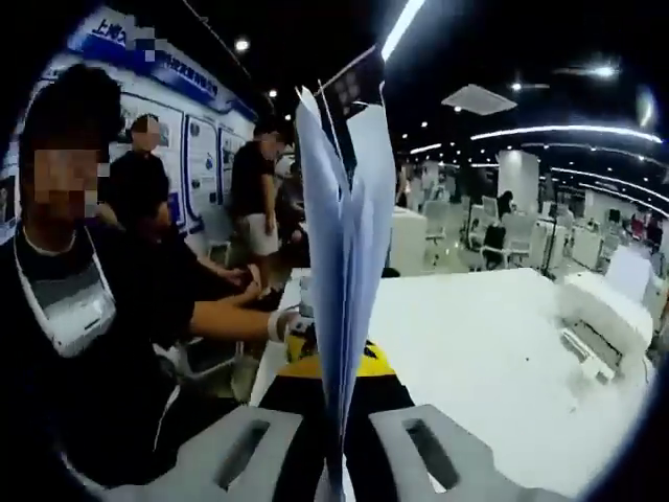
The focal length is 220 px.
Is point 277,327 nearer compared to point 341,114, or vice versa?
point 277,327

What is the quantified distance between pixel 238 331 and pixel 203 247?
198.1 centimetres

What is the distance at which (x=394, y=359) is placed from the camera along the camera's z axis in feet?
1.347

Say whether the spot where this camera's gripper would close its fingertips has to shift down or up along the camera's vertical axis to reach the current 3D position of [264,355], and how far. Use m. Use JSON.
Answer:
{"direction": "down", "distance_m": 0.163}

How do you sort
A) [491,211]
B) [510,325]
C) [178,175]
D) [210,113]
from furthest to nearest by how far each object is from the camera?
[491,211], [210,113], [178,175], [510,325]

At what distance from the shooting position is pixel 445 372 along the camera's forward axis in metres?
0.354

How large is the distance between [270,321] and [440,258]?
127.22 inches

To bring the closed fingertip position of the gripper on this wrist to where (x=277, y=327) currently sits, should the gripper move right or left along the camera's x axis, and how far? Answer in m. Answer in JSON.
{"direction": "left", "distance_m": 0.121}

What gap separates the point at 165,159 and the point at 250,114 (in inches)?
98.77

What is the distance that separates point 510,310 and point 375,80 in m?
0.895

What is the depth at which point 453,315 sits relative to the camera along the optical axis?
541 mm

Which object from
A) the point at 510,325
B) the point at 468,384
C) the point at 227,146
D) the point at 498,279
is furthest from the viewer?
the point at 227,146

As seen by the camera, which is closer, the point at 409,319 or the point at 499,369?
the point at 499,369

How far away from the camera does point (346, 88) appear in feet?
2.380

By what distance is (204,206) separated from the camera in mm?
2026

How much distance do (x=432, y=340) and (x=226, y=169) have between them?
2.942m

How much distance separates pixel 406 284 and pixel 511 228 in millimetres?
1829

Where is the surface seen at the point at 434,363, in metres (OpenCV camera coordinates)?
(0.205, 0.227, 0.384)

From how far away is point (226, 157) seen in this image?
2.476 meters

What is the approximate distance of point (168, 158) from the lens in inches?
52.32

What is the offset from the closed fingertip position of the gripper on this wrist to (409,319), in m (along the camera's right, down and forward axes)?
(0.184, 0.118, 0.415)

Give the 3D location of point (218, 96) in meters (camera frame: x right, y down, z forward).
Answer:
(-1.468, -1.986, 1.956)

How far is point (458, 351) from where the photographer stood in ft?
1.324

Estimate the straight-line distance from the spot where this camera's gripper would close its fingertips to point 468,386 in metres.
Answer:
0.361

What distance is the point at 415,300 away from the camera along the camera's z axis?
63.6 cm

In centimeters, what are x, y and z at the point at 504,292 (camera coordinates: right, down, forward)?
(62.5, 14.2, 63.0)

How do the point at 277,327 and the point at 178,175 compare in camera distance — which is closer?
the point at 277,327
